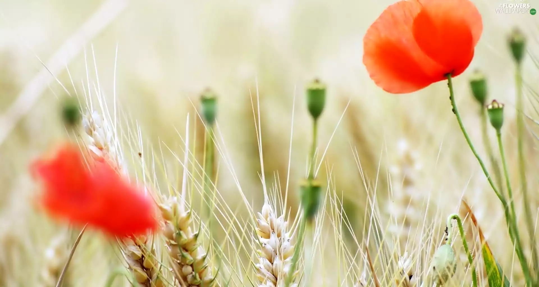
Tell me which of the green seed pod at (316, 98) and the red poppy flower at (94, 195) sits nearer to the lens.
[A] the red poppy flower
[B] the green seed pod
[A] the red poppy flower
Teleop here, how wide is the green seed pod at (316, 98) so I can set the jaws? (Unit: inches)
0.4 in
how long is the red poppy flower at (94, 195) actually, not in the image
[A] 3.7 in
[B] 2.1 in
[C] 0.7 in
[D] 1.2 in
[B] 2.1 in
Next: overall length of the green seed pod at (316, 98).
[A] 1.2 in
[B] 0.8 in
[B] 0.8 in
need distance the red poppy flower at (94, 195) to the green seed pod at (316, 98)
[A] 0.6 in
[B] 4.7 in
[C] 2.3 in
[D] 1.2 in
[B] 4.7 in
